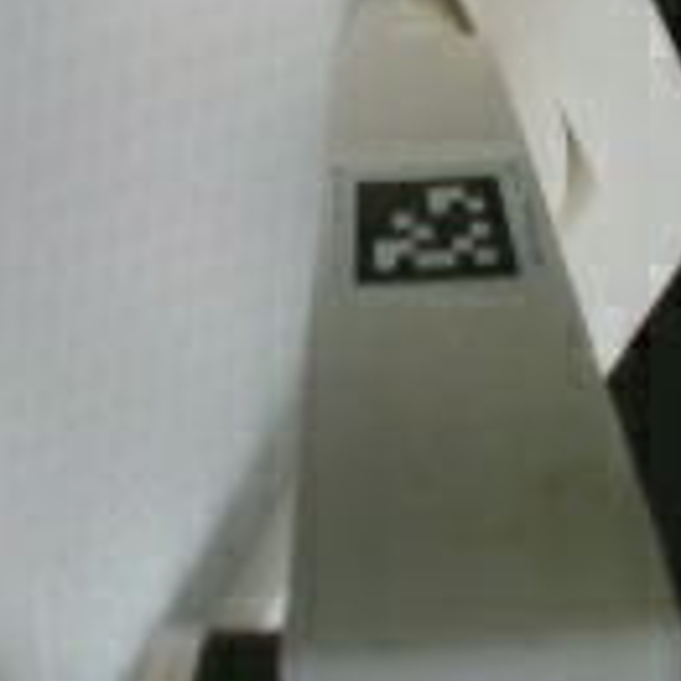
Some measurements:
- I'd like the distance from the camera to point x=200, y=49. Tell me briefly.
- The estimated depth of point x=200, y=49 from the camera is 180mm.
- Which is nearer in depth, point x=101, y=584 or point x=558, y=569? Tell me briefly.
- Weighing point x=101, y=584 against point x=558, y=569 for camera distance, the nearer is point x=558, y=569.
- Which one is deeper in the image, point x=38, y=595 or point x=569, y=538? Tell me briefly.
- Comparing how far point x=569, y=538 and point x=38, y=595 are from the camera, the farther is point x=38, y=595.
- please estimate depth for point x=267, y=106
Tell me briefly.
- The distance between the lens and point x=267, y=106 is 183mm.
